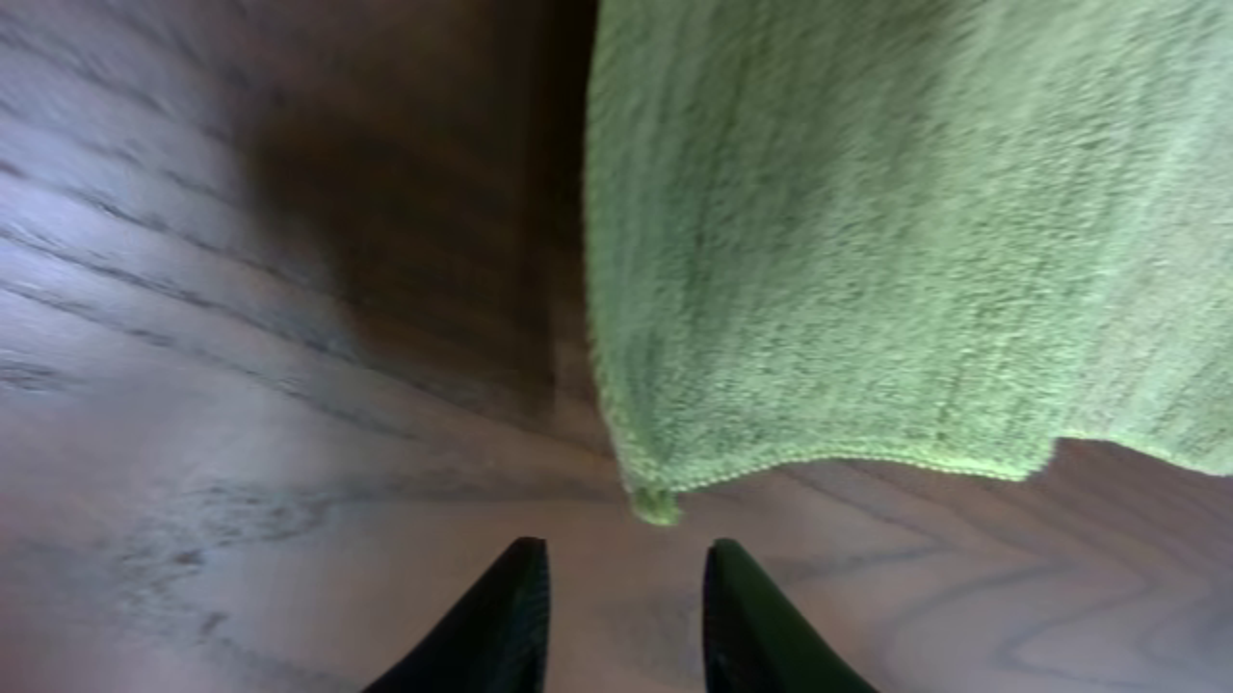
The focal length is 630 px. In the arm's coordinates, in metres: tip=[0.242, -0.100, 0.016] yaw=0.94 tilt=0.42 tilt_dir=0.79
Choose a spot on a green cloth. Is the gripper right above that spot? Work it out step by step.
Green cloth: pixel (910, 181)
Going straight down, the gripper lands at: (546, 444)
Offset right in the image ~ 0.072 m
Offset up in the image ~ 0.046 m
Image right, in the arm's axes = (cos(yaw), sin(yaw)) = (cos(0.94), sin(0.94)) = (0.590, 0.808)
Image up, in the arm's axes = (-sin(yaw), cos(yaw)) = (-0.808, 0.590)
Move = offset right * image right + offset up * image up = 0.072 * (0.590, 0.808) + 0.046 * (-0.808, 0.590) = (0.005, 0.085) m
New position = tip + move = (0.242, -0.100) + (0.005, 0.085) = (0.247, -0.015) m
Length of the move = sqrt(0.005**2 + 0.085**2) = 0.085 m
Lined up (within 0.02 m)? 0.085 >= 0.02, so no
